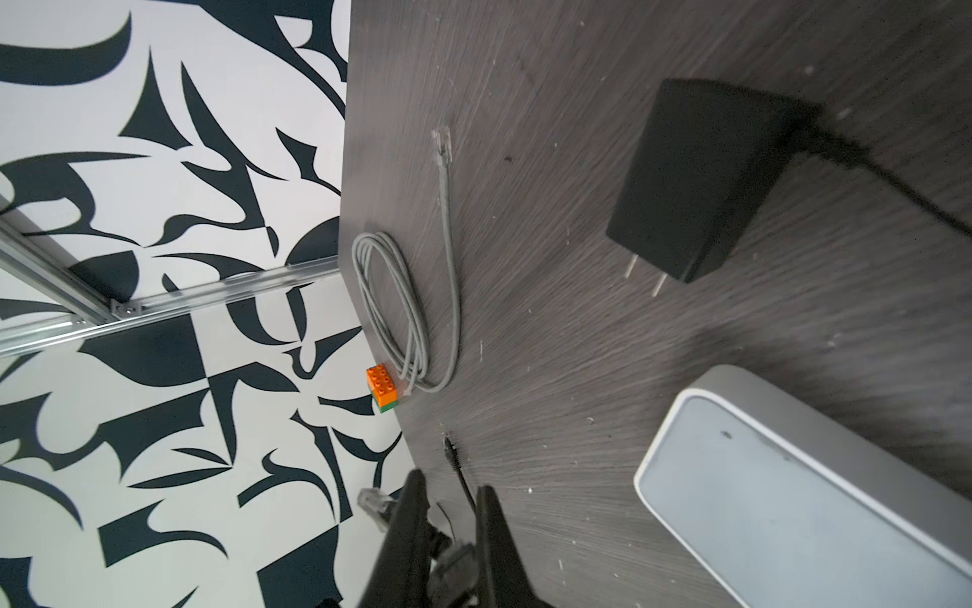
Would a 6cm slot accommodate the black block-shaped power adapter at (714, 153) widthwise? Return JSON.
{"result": true}
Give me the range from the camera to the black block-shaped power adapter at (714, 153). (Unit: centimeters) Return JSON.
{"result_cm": 9}
